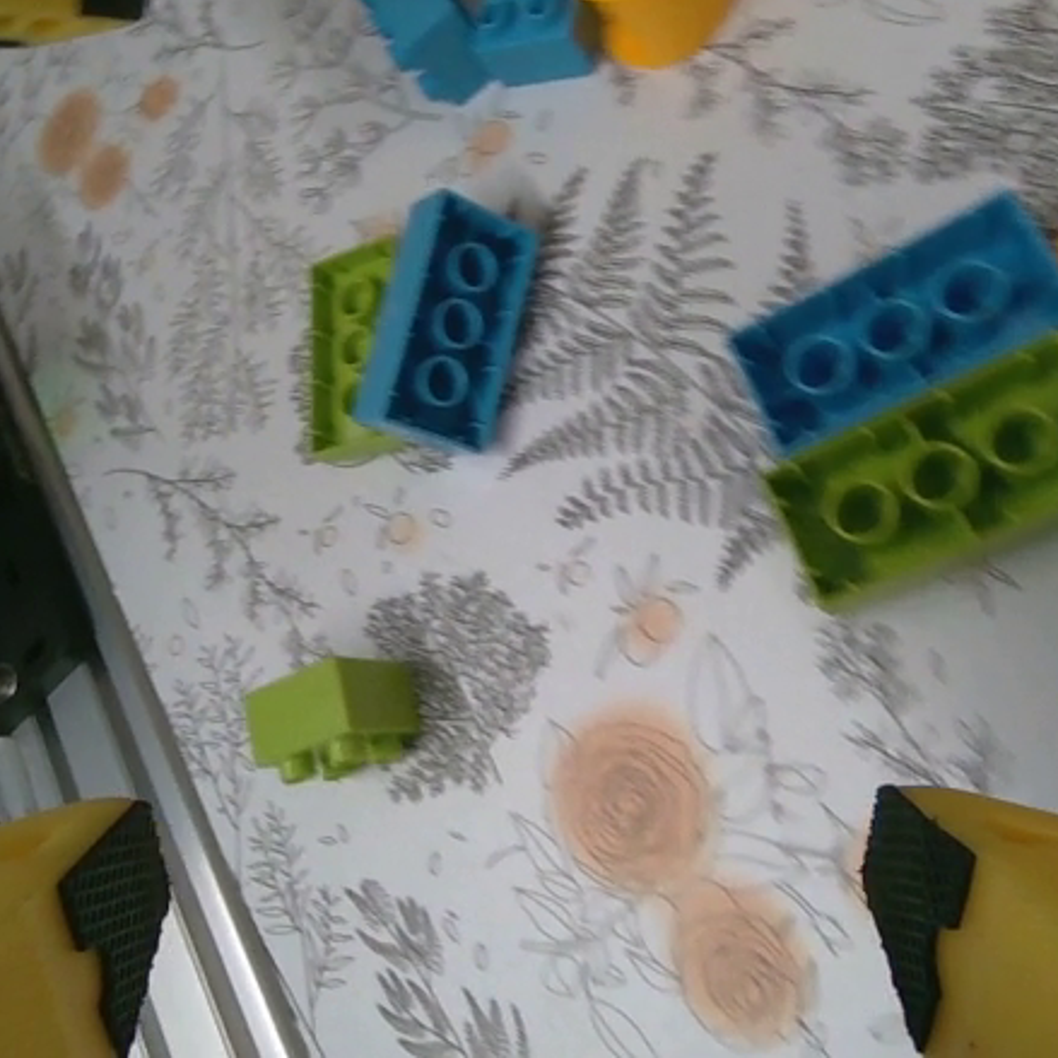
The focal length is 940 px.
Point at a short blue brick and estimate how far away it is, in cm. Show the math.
Location: (449, 312)
Edge pixels: (381, 301), (519, 337)
Apparent size = √((519 − 381)² + (337 − 301)²) = 143 px
Physical size ≈ 3.8 cm
Depth = focal length × physical size / apparent size = 940 × 3.8 / 143 = 25.0 cm
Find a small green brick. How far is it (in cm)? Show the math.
Location: (336, 719)
Edge pixels: (247, 732), (418, 704)
Apparent size = √((418 − 247)² + (732 − 704)²) = 173 px
Physical size ≈ 4.4 cm
Depth = focal length × physical size / apparent size = 940 × 4.4 / 173 = 23.9 cm
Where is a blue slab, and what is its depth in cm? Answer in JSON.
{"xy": [909, 336], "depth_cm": 19.6}
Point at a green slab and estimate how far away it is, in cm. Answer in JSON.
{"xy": [957, 468], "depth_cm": 18.5}
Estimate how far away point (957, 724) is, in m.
0.19
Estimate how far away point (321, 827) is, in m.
0.26
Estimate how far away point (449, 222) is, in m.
0.25
